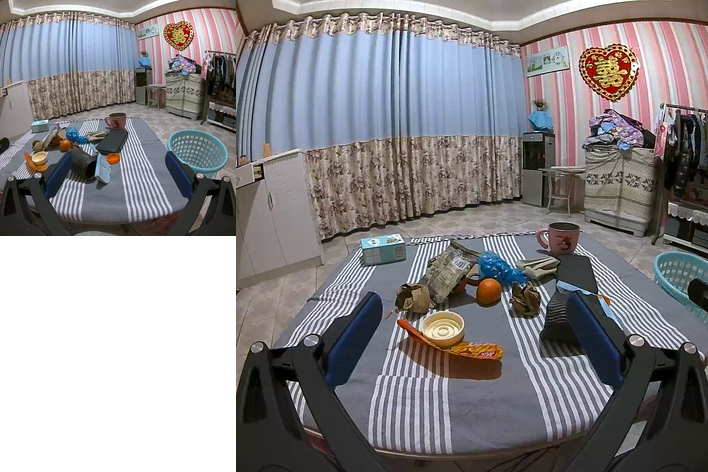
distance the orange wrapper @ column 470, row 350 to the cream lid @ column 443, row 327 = 0.06m
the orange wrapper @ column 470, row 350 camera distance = 0.26m
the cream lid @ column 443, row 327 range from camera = 0.31m
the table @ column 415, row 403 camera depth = 0.18m
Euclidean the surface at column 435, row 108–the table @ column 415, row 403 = 2.70m
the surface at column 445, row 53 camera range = 2.09m
